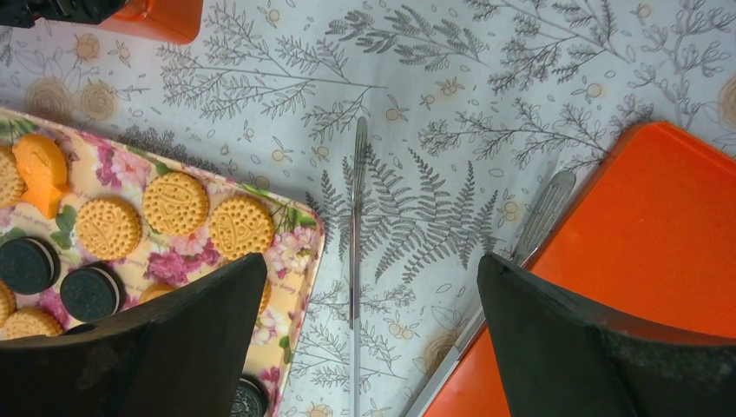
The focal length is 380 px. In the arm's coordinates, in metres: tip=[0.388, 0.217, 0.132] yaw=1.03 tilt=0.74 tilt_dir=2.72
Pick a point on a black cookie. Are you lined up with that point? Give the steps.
Black cookie: pixel (29, 258)
Spot straight below the gripper: (389, 213)
Error right in the picture ≈ -0.283 m
Error up in the picture ≈ -0.037 m
Picture right, in the arm's axes = (cos(yaw), sin(yaw)) = (cos(1.03), sin(1.03)) = (0.515, 0.857)
Picture up, in the arm's axes = (-sin(yaw), cos(yaw)) = (-0.857, 0.515)
Move = error right · picture right + error up · picture up = -0.283 · (0.515, 0.857) + (-0.037) · (-0.857, 0.515) = (-0.114, -0.262) m
Goal = tip + move = (0.388, 0.217) + (-0.114, -0.262) = (0.274, -0.045) m
Length of the move = √((-0.114)² + (-0.262)²) = 0.286 m
Lined up (within 0.02 m)? 0.286 ≥ 0.02, so no
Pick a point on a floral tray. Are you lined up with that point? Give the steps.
Floral tray: pixel (114, 169)
Spot straight below the gripper: (389, 213)
Error right in the picture ≈ -0.212 m
Error up in the picture ≈ 0.033 m
Picture right, in the arm's axes = (cos(yaw), sin(yaw)) = (cos(1.03), sin(1.03)) = (0.515, 0.857)
Picture up, in the arm's axes = (-sin(yaw), cos(yaw)) = (-0.857, 0.515)
Move = error right · picture right + error up · picture up = -0.212 · (0.515, 0.857) + 0.033 · (-0.857, 0.515) = (-0.137, -0.165) m
Goal = tip + move = (0.388, 0.217) + (-0.137, -0.165) = (0.251, 0.052) m
Length of the move = √((-0.137)² + (-0.165)²) = 0.214 m
Lined up (within 0.02 m)? 0.214 ≥ 0.02, so no
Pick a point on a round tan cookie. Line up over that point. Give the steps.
Round tan cookie: pixel (174, 195)
Spot straight below the gripper: (389, 213)
Error right in the picture ≈ -0.156 m
Error up in the picture ≈ 0.013 m
Picture right, in the arm's axes = (cos(yaw), sin(yaw)) = (cos(1.03), sin(1.03)) = (0.515, 0.857)
Picture up, in the arm's axes = (-sin(yaw), cos(yaw)) = (-0.857, 0.515)
Move = error right · picture right + error up · picture up = -0.156 · (0.515, 0.857) + 0.013 · (-0.857, 0.515) = (-0.091, -0.127) m
Goal = tip + move = (0.388, 0.217) + (-0.091, -0.127) = (0.297, 0.090) m
Length of the move = √((-0.091)² + (-0.127)²) = 0.156 m
Lined up before the move (within 0.02 m)? 0.156 ≥ 0.02, so no
